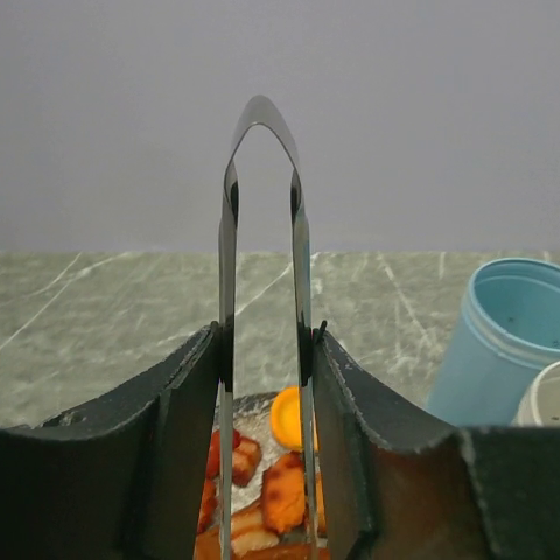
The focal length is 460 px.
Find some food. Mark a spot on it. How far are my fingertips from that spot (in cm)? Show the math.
Where the fingertips would meet: pixel (266, 337), depth ≈ 14.9 cm
Food: pixel (284, 501), depth ≈ 34.1 cm
Forward = object depth − fingertip depth = 34.1 − 14.9 = 19.2 cm
Right of the fingertips ≈ 0.6 cm
Down from the fingertips ≈ 14.6 cm
Straight-line distance = √(forward² + right² + down²) = √(19.2² + 0.6² + 14.6²) = 24.1 cm
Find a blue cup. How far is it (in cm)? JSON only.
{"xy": [531, 315], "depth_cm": 40.4}
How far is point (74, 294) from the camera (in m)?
0.570
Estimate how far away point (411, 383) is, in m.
0.472
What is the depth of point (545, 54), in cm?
49.2
